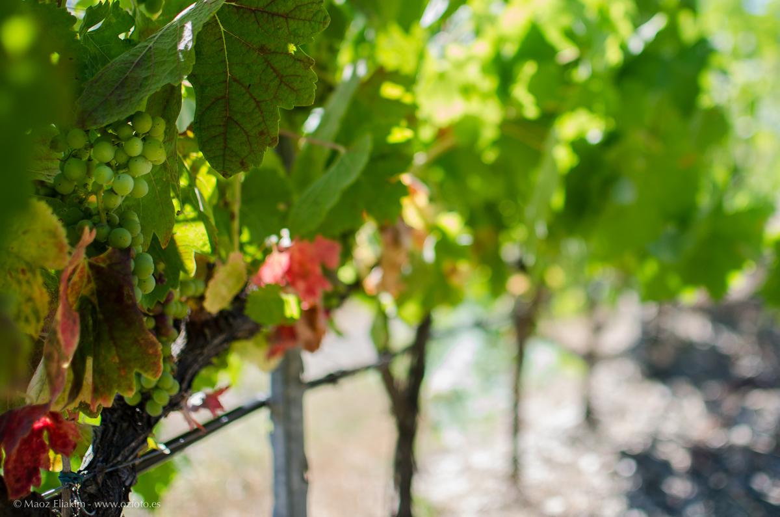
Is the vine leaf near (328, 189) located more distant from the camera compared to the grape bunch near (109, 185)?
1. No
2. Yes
2
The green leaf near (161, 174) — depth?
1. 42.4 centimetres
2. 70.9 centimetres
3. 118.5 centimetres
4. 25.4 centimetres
2
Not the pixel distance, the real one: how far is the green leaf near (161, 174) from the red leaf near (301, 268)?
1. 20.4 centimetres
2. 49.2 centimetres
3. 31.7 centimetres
3
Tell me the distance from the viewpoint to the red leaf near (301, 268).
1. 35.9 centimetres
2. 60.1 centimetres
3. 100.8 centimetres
3
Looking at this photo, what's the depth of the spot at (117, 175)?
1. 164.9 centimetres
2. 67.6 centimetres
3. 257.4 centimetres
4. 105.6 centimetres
2
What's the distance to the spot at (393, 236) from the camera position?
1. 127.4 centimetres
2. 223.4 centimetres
1
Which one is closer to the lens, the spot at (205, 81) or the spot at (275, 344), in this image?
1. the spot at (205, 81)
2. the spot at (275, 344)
1
